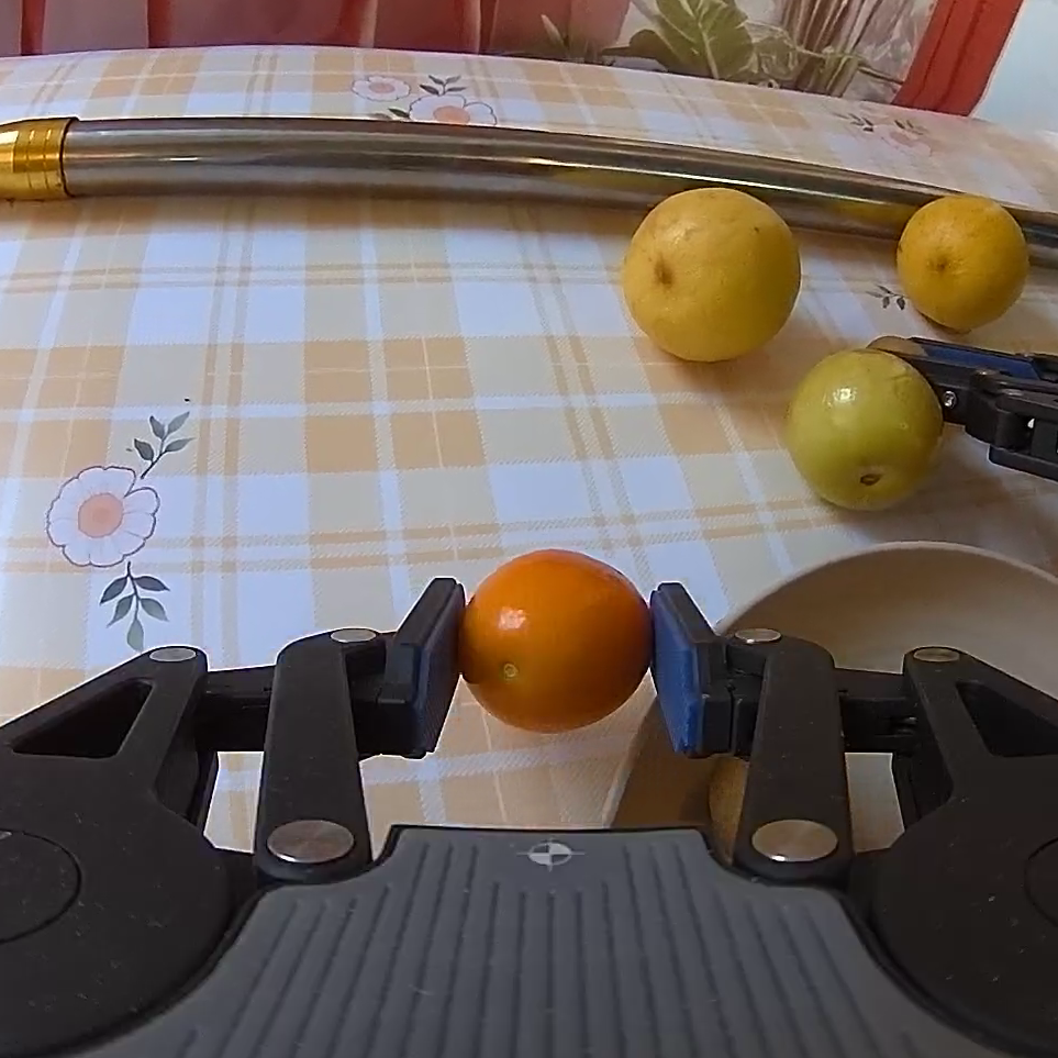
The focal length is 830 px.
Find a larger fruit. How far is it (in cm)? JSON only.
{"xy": [710, 268], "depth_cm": 23.4}
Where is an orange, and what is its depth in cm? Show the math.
Pixel: (557, 635)
Edge pixels: (554, 549), (554, 731)
Apparent span = 731 - 549 = 182 px
True span ≈ 3.1 cm
Depth = focal length × true span / apparent span = 830 × 3.1 / 182 = 14.1 cm
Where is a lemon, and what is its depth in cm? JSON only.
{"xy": [960, 248], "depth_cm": 28.4}
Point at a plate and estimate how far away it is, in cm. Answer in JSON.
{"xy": [887, 601], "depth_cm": 19.9}
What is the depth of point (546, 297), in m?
0.28
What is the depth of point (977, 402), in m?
0.21
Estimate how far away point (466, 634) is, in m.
0.14
